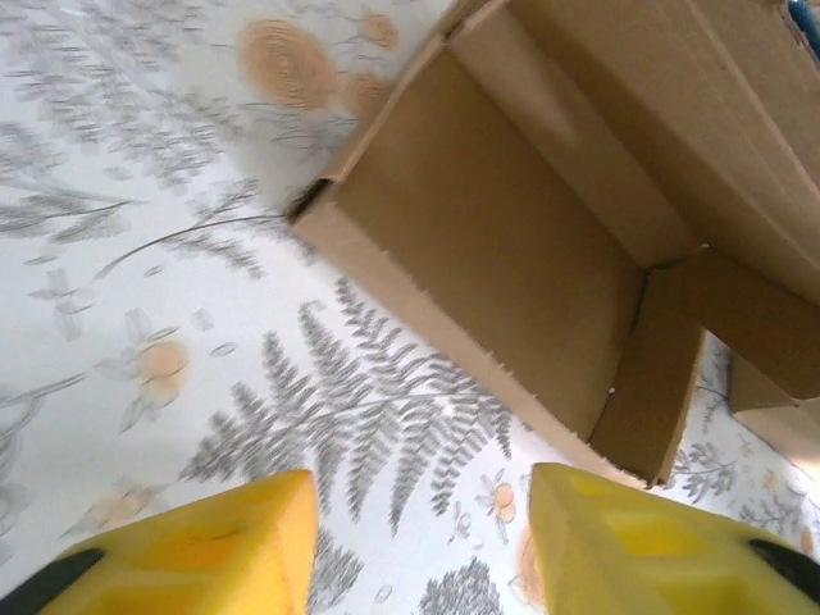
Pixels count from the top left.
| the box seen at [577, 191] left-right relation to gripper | Right. |
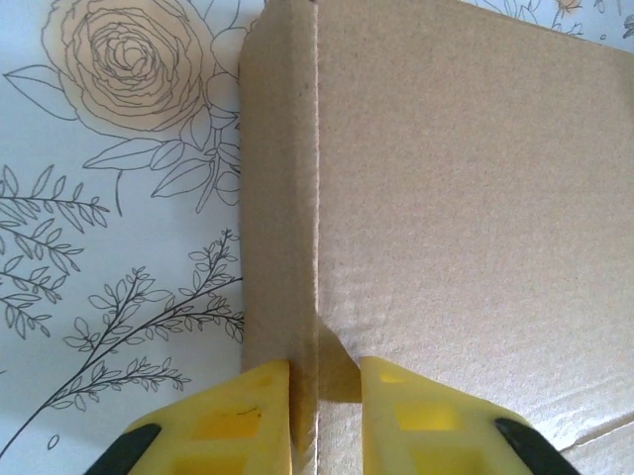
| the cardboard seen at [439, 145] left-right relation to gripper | Right. |
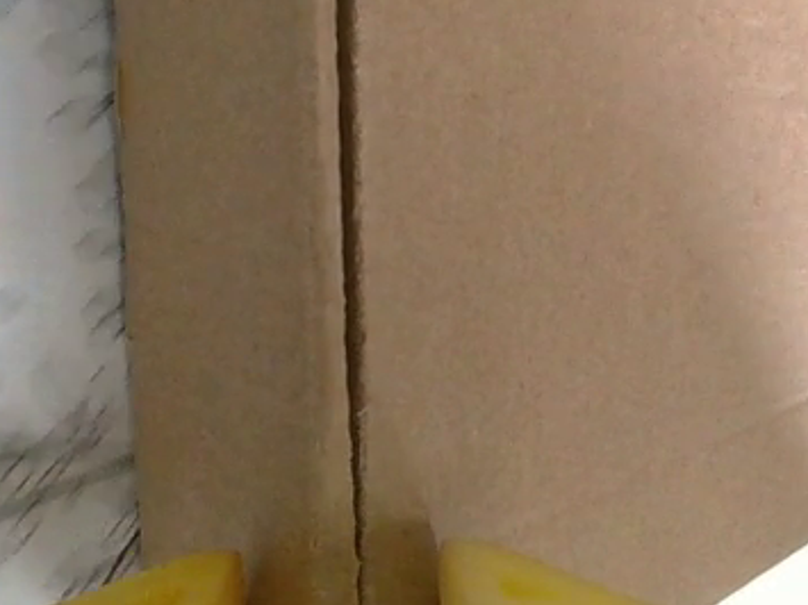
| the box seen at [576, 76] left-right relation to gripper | Right. |
